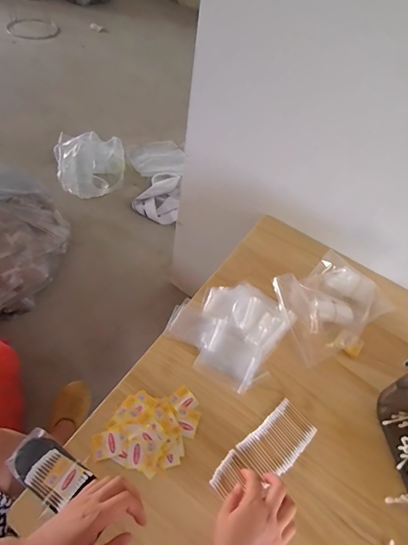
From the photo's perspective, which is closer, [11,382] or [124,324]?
[11,382]

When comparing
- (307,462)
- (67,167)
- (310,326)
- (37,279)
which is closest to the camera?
(307,462)

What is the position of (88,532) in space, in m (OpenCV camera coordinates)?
(-0.130, 0.292, 0.399)

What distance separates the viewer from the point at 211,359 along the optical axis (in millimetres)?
648

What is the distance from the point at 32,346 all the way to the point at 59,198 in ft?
1.959

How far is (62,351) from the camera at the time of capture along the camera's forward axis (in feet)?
4.149

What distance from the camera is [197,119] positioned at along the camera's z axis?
2.826 ft

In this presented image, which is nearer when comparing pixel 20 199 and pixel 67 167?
pixel 20 199

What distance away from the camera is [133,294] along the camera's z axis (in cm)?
135.5

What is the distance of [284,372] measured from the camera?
652mm

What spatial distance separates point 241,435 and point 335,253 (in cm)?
46.5

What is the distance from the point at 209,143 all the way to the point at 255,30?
25.5 centimetres

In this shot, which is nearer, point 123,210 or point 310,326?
point 310,326

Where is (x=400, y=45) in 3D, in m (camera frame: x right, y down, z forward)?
(0.397, -0.456, 0.714)

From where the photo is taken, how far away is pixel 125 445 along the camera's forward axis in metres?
0.553

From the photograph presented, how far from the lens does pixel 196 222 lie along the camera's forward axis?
1084 millimetres

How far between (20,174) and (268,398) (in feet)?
3.961

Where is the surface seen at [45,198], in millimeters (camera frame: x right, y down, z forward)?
(-622, -292, 1392)

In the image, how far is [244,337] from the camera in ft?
2.182

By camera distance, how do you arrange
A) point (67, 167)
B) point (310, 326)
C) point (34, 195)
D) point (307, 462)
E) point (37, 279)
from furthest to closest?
point (67, 167) > point (34, 195) > point (37, 279) > point (310, 326) > point (307, 462)

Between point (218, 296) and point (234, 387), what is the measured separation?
0.614 ft

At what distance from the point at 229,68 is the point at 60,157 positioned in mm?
1039

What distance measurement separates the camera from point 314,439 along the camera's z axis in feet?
1.957
